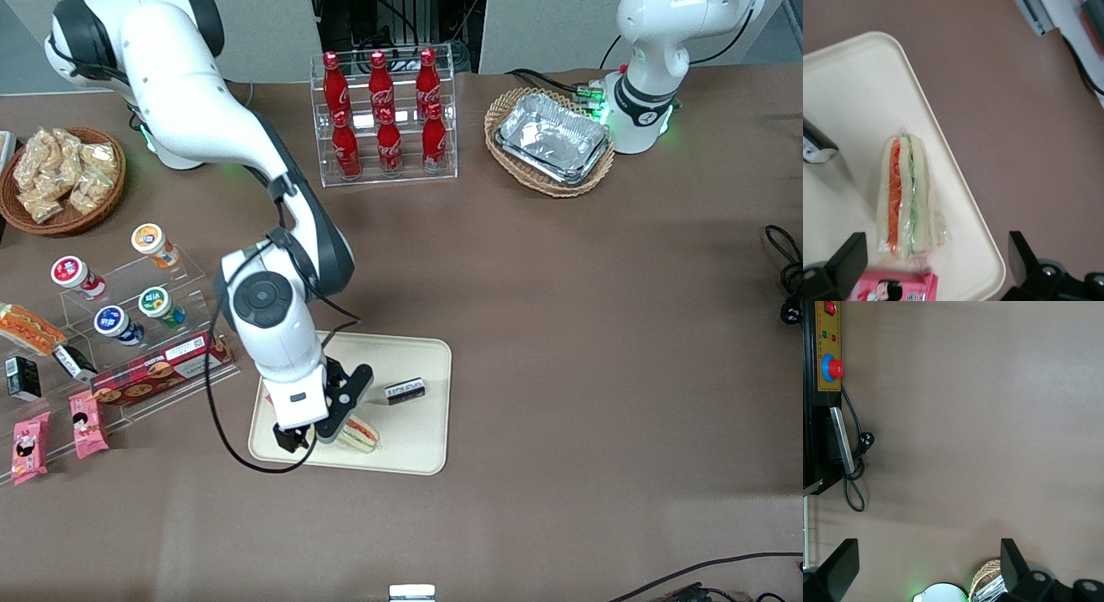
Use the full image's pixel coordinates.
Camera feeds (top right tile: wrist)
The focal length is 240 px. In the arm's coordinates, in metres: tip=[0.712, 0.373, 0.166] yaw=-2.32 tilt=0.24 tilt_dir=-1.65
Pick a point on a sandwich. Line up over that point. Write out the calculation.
Sandwich: pixel (907, 195)
Going straight down, the gripper lands at: (928, 205)
Offset right in the image ≈ -0.021 m
Offset up in the image ≈ 0.011 m
Image right, in the arm's axes = (cos(yaw), sin(yaw)) = (cos(-2.32), sin(-2.32)) = (-0.681, -0.732)
Image up, in the arm's axes = (-sin(yaw), cos(yaw)) = (0.732, -0.681)
Move = offset right * image right + offset up * image up = -0.021 * (-0.681, -0.732) + 0.011 * (0.732, -0.681) = (0.022, 0.008) m
Target = tip + move = (0.712, 0.373) + (0.022, 0.008) = (0.734, 0.381) m
Length of the move = sqrt(0.022^2 + 0.008^2) = 0.023 m
Lined up before the move (within 0.02 m)? 0.023 >= 0.02, so no
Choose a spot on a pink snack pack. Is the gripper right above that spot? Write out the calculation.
Pink snack pack: pixel (897, 288)
Going straight down, the gripper lands at: (928, 205)
Offset right in the image ≈ -0.035 m
Offset up in the image ≈ -0.102 m
Image right, in the arm's axes = (cos(yaw), sin(yaw)) = (cos(-2.32), sin(-2.32)) = (-0.681, -0.732)
Image up, in the arm's axes = (-sin(yaw), cos(yaw)) = (0.732, -0.681)
Move = offset right * image right + offset up * image up = -0.035 * (-0.681, -0.732) + (-0.102) * (0.732, -0.681) = (-0.051, 0.095) m
Target = tip + move = (0.712, 0.373) + (-0.051, 0.095) = (0.661, 0.468) m
Length of the move = sqrt((-0.051)^2 + 0.095^2) = 0.108 m
Lined up (within 0.02 m)? 0.108 >= 0.02, so no
